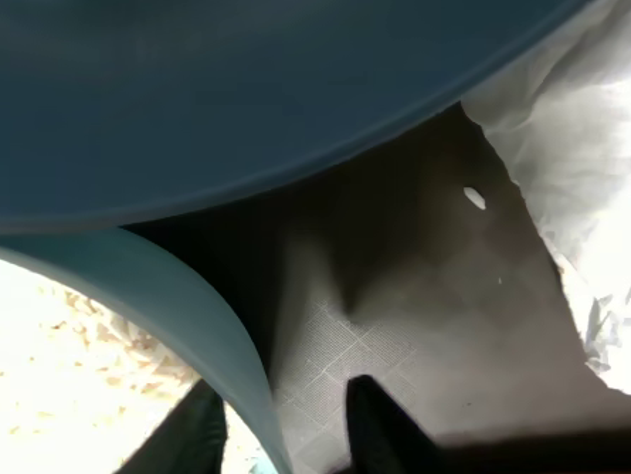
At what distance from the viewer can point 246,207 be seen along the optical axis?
0.105 m

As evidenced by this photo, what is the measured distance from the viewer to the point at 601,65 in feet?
0.234

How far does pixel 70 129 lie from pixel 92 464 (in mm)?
87

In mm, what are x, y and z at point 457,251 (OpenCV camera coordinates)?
(33, 3, 109)

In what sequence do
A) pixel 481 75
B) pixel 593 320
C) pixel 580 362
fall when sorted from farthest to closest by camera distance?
pixel 580 362
pixel 593 320
pixel 481 75

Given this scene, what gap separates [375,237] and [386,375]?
3.7 cm

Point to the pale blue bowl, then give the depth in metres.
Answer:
(183,314), 0.074 metres

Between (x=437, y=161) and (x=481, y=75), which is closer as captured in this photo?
(x=481, y=75)

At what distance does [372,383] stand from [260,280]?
3.7cm

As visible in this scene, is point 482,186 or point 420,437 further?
point 482,186

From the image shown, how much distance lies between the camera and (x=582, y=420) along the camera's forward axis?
125 millimetres

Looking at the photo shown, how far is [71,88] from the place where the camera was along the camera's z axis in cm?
7.5

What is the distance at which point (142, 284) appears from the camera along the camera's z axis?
7.1 centimetres

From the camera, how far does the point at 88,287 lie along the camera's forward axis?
6.0 centimetres

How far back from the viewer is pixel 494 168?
10.3 cm

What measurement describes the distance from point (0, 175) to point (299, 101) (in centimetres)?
4.1

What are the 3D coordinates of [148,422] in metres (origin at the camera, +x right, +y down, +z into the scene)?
(-0.040, 0.044, 0.106)

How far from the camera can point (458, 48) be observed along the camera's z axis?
0.055 meters
